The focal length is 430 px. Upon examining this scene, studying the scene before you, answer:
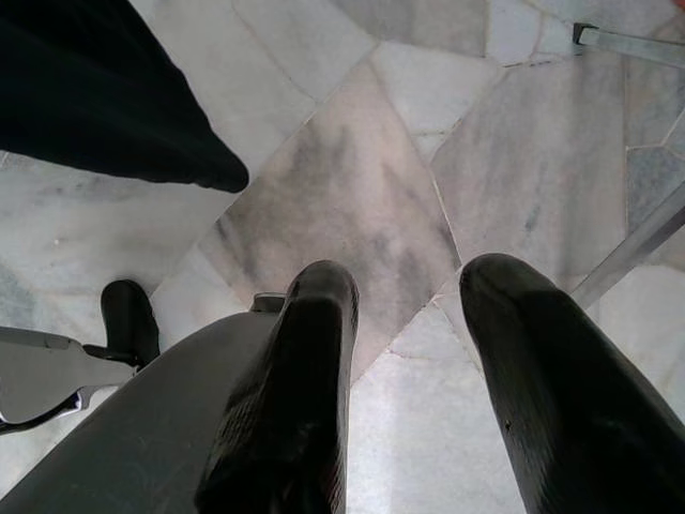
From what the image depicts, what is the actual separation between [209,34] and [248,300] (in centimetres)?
39.3

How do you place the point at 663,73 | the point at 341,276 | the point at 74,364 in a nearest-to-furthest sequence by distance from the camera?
the point at 341,276
the point at 74,364
the point at 663,73

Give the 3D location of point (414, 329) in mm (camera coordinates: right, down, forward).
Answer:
(105, 112, 631)

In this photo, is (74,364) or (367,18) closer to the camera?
(74,364)

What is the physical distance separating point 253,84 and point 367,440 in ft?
1.798

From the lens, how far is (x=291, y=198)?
0.630 m

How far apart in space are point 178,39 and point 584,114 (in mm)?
605

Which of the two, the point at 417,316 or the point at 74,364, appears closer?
the point at 74,364

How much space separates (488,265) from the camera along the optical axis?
0.303 feet

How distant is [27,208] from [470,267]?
727 mm

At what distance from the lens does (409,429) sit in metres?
0.634

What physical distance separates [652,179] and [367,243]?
1.398 ft

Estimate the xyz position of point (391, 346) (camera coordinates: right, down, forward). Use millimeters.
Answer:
(71, 137, 633)

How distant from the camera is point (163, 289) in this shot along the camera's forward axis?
0.632 m

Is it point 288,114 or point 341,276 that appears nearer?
point 341,276

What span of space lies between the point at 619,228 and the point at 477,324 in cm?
65.7

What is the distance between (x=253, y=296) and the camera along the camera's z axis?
63.3 centimetres

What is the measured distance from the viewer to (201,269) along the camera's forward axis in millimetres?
632

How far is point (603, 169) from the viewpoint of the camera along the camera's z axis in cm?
62.9

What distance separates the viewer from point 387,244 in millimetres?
630

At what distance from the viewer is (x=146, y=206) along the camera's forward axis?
2.062 ft

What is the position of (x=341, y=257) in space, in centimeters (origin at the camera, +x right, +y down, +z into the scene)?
(-0.1, 0.7, 63.1)

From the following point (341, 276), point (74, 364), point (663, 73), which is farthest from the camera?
point (663, 73)
